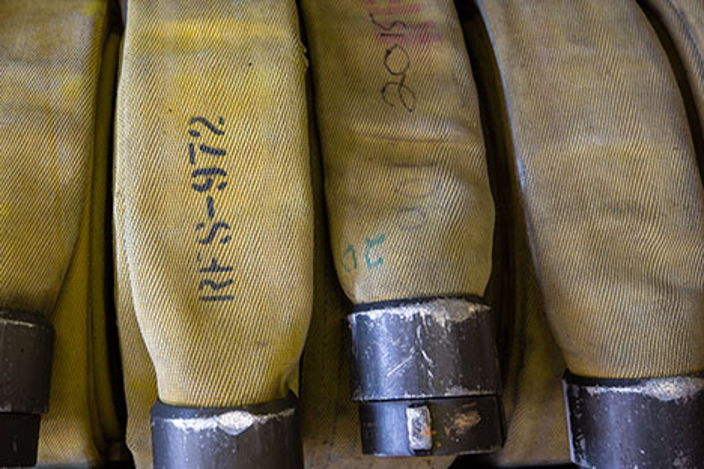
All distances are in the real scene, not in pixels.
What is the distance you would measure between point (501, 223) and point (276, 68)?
0.24 metres

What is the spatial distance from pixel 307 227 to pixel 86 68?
0.85 ft

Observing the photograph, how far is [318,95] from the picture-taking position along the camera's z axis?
29.0 inches

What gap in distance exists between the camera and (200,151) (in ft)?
2.13

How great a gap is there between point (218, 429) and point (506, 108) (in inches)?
15.5

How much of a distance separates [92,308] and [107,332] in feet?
0.14

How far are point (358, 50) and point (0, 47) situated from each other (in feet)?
1.05

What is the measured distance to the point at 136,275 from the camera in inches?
24.4

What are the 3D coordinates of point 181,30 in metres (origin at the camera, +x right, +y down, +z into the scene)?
(-0.14, -0.17, 0.70)

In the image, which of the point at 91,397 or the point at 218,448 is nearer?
the point at 218,448

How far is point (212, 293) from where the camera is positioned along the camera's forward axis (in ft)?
2.04

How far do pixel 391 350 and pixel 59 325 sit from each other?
27cm

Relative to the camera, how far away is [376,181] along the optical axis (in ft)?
2.28

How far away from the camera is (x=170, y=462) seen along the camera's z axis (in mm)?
604

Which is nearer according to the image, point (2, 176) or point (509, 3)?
point (2, 176)

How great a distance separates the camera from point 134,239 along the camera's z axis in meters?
0.62

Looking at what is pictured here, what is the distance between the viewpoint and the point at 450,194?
0.69 meters

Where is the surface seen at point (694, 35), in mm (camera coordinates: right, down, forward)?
(295, -176, 809)

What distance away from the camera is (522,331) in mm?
773

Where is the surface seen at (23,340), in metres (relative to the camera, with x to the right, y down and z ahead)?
(-0.24, 0.08, 0.61)
